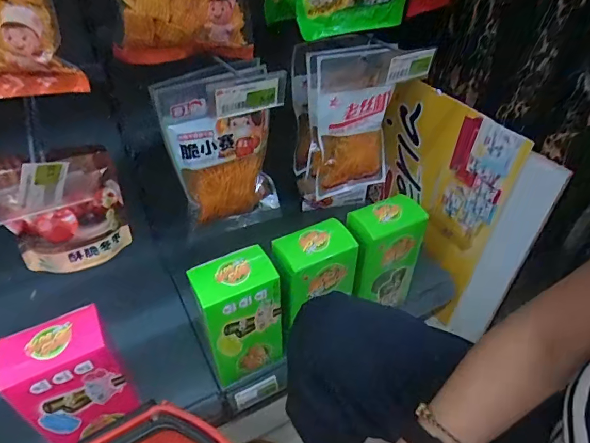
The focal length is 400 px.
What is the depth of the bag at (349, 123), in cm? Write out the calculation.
Edge pixels: (349, 51), (348, 190)
Physical size ≈ 24.8 cm
Size in the image = √((349 - 348)² + (190 - 51)²) = 139 px
Depth = focal length × physical size / size in the image = 400 × 24.8 / 139 = 71.4 cm
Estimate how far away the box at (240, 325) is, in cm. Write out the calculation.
Edge pixels: (223, 255), (257, 371)
Physical size ≈ 19.9 cm
Size in the image = √((257 - 223)² + (371 - 255)²) = 121 px
Depth = focal length × physical size / size in the image = 400 × 19.9 / 121 = 65.8 cm
